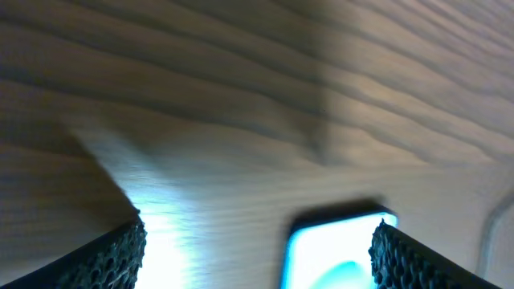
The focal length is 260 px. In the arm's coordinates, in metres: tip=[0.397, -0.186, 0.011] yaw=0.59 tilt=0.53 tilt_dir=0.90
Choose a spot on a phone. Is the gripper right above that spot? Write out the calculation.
Phone: at (327, 259)
Going straight down, the gripper lands at: (233, 210)
Gap right in the picture ≈ 0.051 m
Gap up in the picture ≈ -0.040 m
Picture right, in the arm's axes = (cos(yaw), sin(yaw)) = (cos(0.59), sin(0.59)) = (0.831, 0.556)
Picture up, in the arm's axes = (-sin(yaw), cos(yaw)) = (-0.556, 0.831)
Move = gap right × picture right + gap up × picture up = 0.051 × (0.831, 0.556) + (-0.040) × (-0.556, 0.831) = (0.065, -0.005) m
New position = tip + move = (0.397, -0.186) + (0.065, -0.005) = (0.462, -0.191) m
Distance to move = √(0.065² + (-0.005)²) = 0.065 m
Lined up (within 0.02 m)? 0.065 ≥ 0.02, so no
